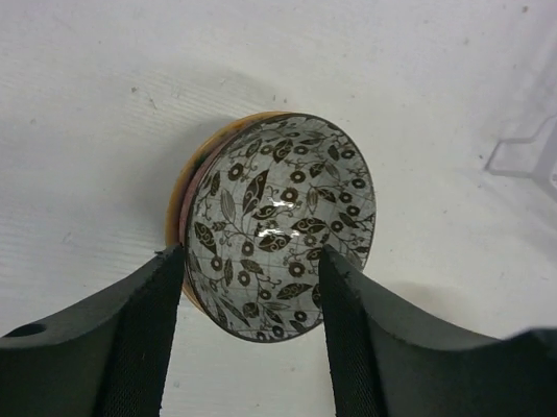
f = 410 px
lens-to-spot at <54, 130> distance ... 22 centimeters
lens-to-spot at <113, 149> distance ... 23 centimeters
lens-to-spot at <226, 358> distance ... 28 centimeters
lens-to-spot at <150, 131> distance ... 24 centimeters
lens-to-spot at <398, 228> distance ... 32 centimeters
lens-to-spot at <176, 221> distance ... 19 centimeters
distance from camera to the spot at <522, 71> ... 35 centimeters
